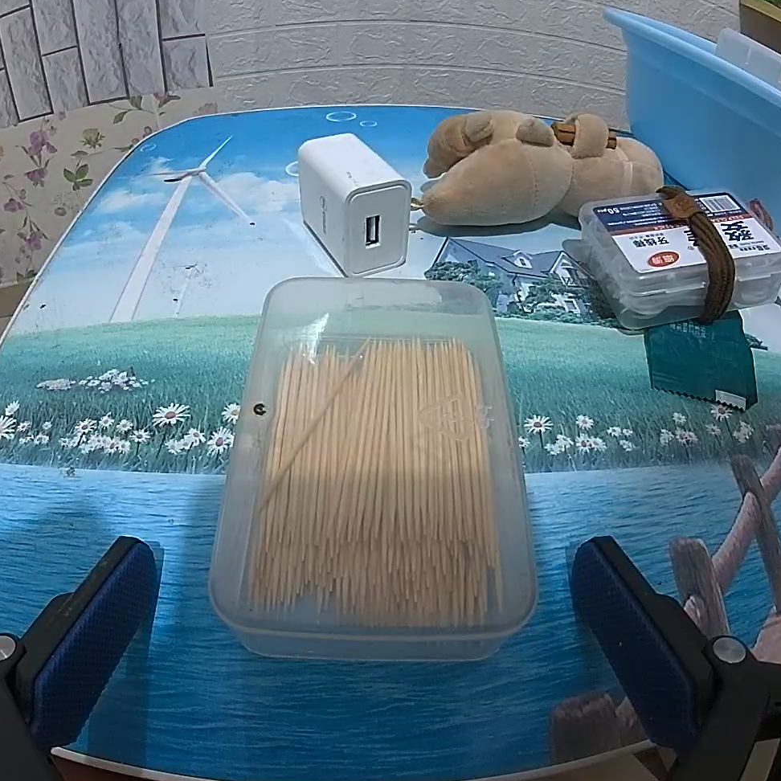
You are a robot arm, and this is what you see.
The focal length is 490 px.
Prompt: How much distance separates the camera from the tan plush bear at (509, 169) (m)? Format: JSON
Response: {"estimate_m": 0.167}

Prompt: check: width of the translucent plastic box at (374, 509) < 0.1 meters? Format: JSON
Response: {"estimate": true}

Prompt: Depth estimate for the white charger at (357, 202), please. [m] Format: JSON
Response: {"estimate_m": 0.150}

